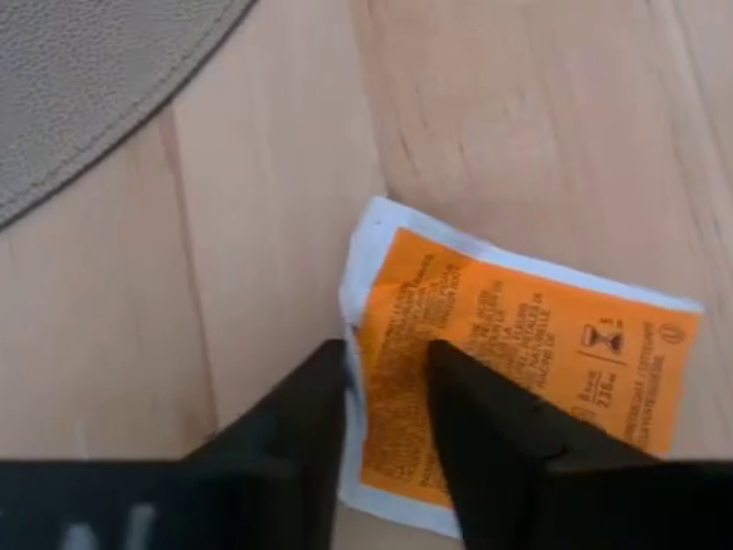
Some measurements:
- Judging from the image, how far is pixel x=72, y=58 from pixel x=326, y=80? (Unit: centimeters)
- Around 5.3 centimetres.
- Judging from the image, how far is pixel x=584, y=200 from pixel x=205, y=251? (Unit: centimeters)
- Around 8.7 centimetres.
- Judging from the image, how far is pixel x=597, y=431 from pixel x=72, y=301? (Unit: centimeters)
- Around 9.4 centimetres.
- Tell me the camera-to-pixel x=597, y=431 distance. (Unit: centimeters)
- Estimated at 6.8 centimetres.
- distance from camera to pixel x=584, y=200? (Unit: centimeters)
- Pixel x=584, y=200 sits about 11.8 centimetres away.
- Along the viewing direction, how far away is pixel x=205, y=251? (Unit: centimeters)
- Roughly 10.0 centimetres.
